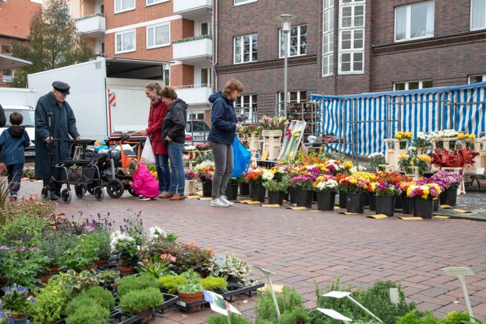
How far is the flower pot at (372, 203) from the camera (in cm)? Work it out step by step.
Edges: (373, 192), (372, 210)
Actual span ≈ 31.3 cm
Span in the image = √((373 - 372)² + (210 - 192)²) = 18 px
Focal length ≈ 540 px
Distance = focal length · actual span / span in the image = 540 · 31.3 / 18 = 939.0 cm
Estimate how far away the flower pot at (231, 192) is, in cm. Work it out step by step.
Edges: (231, 183), (231, 200)
Actual span ≈ 35.9 cm
Span in the image = 200 - 183 = 17 px
Distance = focal length · actual span / span in the image = 540 · 35.9 / 17 = 1140.4 cm
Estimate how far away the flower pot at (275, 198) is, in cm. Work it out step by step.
Edges: (267, 198), (283, 198)
Actual span ≈ 30.5 cm
Span in the image = 283 - 267 = 16 px
Distance = focal length · actual span / span in the image = 540 · 30.5 / 16 = 1029.4 cm
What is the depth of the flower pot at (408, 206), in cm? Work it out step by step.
Edges: (407, 197), (407, 214)
Actual span ≈ 29.1 cm
Span in the image = 214 - 197 = 17 px
Distance = focal length · actual span / span in the image = 540 · 29.1 / 17 = 924.4 cm
